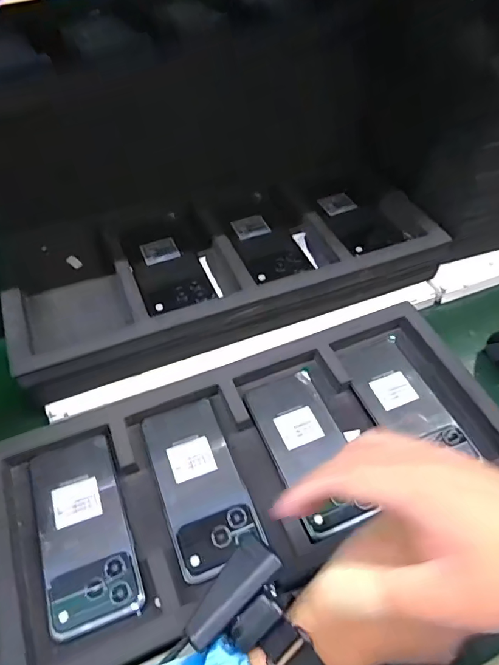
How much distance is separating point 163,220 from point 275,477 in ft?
1.086

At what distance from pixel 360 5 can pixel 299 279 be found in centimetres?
38.8

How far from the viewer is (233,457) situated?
1.405 feet

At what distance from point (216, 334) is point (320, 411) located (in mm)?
133

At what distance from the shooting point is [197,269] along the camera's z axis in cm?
51.1

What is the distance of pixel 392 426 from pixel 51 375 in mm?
337

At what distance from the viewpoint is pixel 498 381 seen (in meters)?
0.511

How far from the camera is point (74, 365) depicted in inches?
16.84

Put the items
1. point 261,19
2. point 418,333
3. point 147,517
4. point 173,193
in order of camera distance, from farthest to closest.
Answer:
point 261,19, point 173,193, point 418,333, point 147,517

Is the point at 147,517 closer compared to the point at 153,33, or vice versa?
the point at 147,517

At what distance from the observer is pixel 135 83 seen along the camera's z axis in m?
0.543

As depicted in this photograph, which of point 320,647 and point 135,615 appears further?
point 135,615

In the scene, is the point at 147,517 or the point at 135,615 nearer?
the point at 135,615

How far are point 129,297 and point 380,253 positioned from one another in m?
0.281

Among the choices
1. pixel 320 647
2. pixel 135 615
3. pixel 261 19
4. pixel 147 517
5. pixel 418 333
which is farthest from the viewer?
pixel 261 19

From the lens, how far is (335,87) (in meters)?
0.683

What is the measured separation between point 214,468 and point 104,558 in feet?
0.395

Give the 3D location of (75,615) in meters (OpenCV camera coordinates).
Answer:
(-0.136, 0.221, 0.338)

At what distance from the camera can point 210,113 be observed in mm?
582

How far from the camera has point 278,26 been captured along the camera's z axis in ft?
2.201

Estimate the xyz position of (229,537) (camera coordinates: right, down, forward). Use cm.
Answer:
(-1.7, 17.6, 37.7)

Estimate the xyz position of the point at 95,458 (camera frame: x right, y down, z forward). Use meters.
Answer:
(-0.146, 0.120, 0.419)

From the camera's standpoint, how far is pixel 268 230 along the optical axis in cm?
55.8
